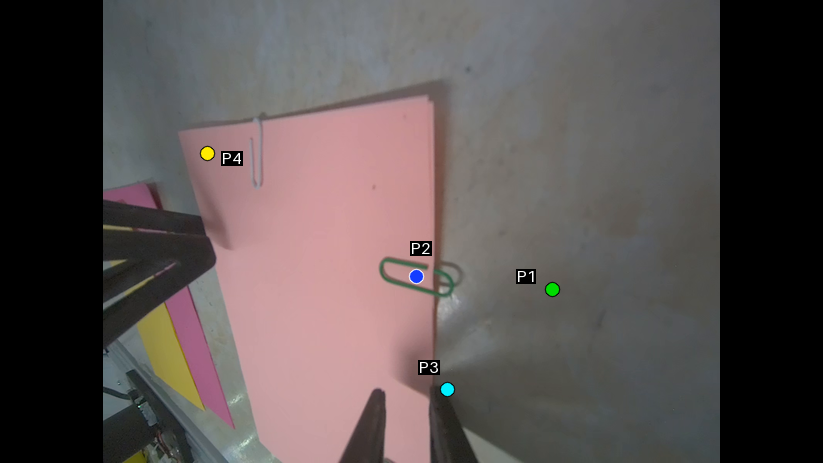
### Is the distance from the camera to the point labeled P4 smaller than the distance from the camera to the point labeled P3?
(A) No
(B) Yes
A

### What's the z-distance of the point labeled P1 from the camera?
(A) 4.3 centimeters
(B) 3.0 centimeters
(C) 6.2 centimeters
C

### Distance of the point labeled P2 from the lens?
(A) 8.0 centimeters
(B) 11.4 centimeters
A

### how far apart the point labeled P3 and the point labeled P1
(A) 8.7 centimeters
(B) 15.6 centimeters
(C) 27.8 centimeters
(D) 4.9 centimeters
D

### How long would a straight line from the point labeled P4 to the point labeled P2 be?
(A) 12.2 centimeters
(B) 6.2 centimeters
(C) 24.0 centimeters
A

